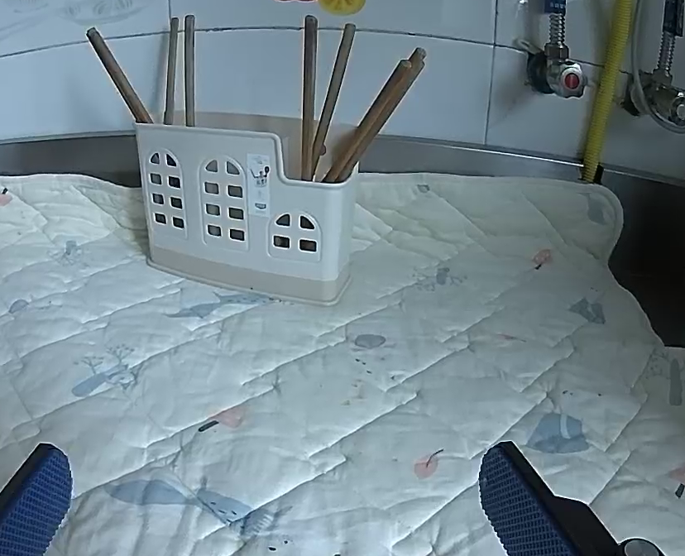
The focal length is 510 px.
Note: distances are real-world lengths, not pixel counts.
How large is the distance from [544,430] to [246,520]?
196 mm

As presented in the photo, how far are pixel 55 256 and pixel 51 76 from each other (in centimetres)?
21.1

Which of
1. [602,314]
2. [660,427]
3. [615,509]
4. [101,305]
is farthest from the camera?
[602,314]

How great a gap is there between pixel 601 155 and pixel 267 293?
0.391 m

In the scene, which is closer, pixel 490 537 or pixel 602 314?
pixel 490 537

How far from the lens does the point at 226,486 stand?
0.255 meters

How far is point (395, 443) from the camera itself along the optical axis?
11.55 inches

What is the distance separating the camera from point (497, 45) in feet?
1.535

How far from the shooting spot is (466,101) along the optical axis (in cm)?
49.6

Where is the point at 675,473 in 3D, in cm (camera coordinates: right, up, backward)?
(22.7, -12.3, -26.8)

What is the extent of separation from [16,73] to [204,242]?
1.096 feet

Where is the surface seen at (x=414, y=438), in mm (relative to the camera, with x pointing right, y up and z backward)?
(45, -96, -298)

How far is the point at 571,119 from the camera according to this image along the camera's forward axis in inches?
19.56

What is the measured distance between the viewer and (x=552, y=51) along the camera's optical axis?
17.01 inches

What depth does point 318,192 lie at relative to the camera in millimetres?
386

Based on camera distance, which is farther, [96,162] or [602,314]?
[96,162]

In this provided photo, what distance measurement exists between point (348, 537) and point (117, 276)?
0.329m

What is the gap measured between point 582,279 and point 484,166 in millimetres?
158

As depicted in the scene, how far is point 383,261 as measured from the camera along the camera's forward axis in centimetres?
50.5

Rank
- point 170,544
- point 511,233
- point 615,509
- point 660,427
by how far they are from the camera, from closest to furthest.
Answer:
point 170,544 < point 615,509 < point 660,427 < point 511,233

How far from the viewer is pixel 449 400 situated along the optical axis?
0.332 m

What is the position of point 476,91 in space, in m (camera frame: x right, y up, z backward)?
(0.142, 0.191, -0.490)
